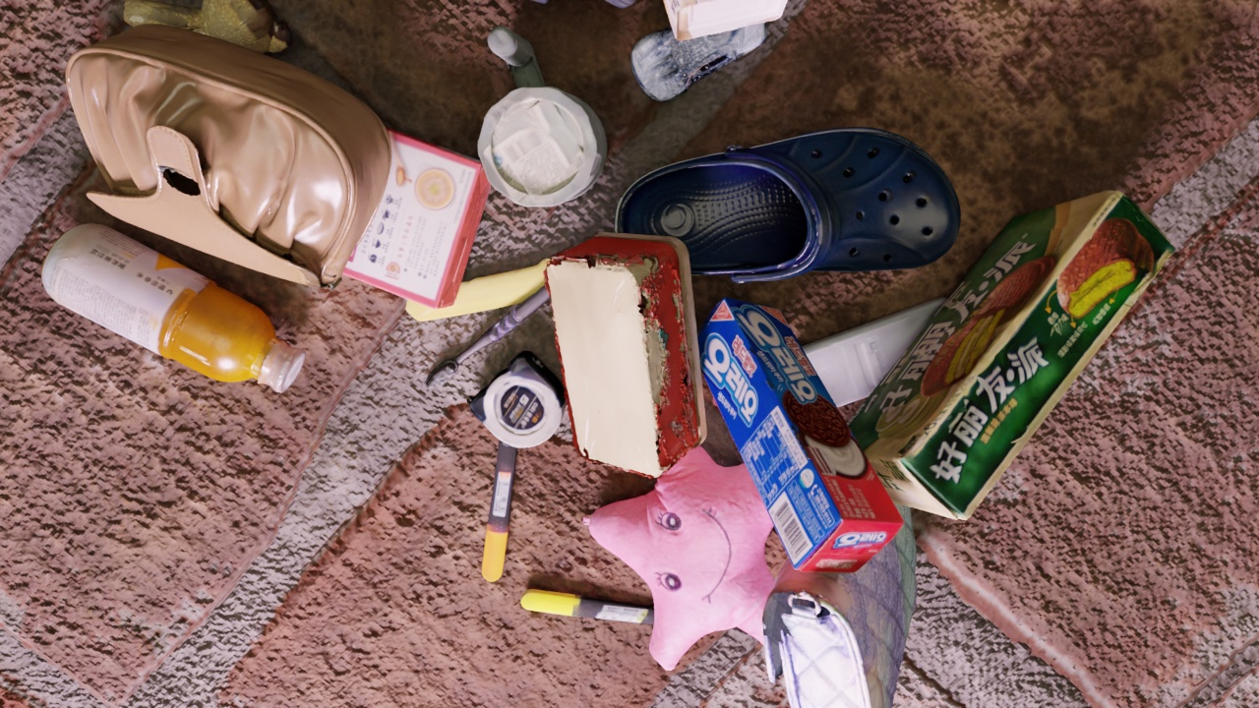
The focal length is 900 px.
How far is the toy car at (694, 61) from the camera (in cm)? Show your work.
Opposite edges: (645, 93), (764, 24)
Actual size across the view ≈ 9.9 cm
Size in the image = sqrt((764 - 645)^2 + (93 - 24)^2) = 138 px
Depth = focal length * actual size / size in the image = 900 * 9.9 / 138 = 64.6 cm
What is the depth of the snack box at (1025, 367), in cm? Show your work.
Opposite edges: (1122, 193), (890, 494)
Actual size across the view ≈ 26.3 cm
Size in the image = sqrt((1122 - 890)^2 + (494 - 193)^2) = 380 px
Depth = focal length * actual size / size in the image = 900 * 26.3 / 380 = 62.3 cm
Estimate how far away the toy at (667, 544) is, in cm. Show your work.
Opposite edges: (672, 466), (761, 641)
Actual size across the view ≈ 15.5 cm
Size in the image = sqrt((761 - 672)^2 + (641 - 466)^2) = 196 px
Depth = focal length * actual size / size in the image = 900 * 15.5 / 196 = 71.2 cm
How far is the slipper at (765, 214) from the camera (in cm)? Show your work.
Opposite edges: (615, 224), (957, 194)
Actual size across the view ≈ 24.6 cm
Size in the image = sqrt((957 - 615)^2 + (224 - 194)^2) = 343 px
Depth = focal length * actual size / size in the image = 900 * 24.6 / 343 = 64.5 cm
